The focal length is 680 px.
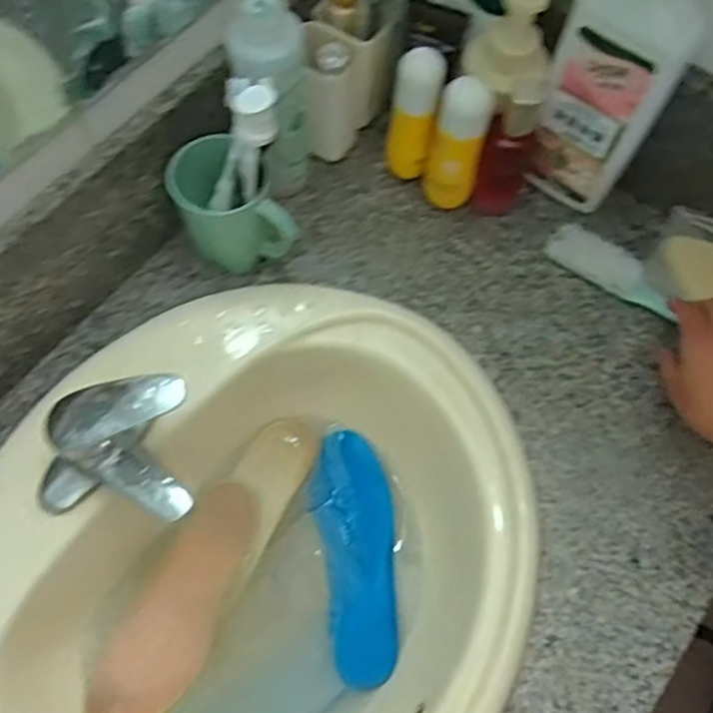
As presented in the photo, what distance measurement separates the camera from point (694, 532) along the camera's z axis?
0.583 metres

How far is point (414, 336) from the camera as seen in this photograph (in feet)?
2.073

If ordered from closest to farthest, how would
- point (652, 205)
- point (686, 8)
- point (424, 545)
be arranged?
point (686, 8) → point (424, 545) → point (652, 205)

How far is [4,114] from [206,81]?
1.003ft

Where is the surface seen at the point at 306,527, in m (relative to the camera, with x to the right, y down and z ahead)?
(-0.048, 0.164, 0.654)

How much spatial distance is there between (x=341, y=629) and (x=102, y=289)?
382 mm

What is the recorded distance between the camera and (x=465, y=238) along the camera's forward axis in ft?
2.250

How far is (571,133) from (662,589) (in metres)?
0.406

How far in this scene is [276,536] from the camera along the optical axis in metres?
0.649

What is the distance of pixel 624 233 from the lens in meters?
0.682

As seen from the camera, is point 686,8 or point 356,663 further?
point 356,663

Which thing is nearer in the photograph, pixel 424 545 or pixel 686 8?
pixel 686 8

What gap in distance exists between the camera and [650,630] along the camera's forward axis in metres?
0.553

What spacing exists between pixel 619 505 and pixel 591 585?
73mm

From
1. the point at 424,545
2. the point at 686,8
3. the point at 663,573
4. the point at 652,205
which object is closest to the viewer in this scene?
the point at 686,8

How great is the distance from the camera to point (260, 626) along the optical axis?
2.032ft

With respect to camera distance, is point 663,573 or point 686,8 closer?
point 686,8

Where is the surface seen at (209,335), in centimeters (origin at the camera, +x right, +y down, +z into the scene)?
(-13.5, -2.0, 62.6)

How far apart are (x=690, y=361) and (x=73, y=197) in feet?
1.675

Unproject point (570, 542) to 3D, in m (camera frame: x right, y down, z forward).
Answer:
(0.181, 0.157, 0.577)

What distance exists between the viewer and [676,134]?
0.601m

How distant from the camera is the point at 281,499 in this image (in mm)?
658

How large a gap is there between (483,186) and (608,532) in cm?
34.4
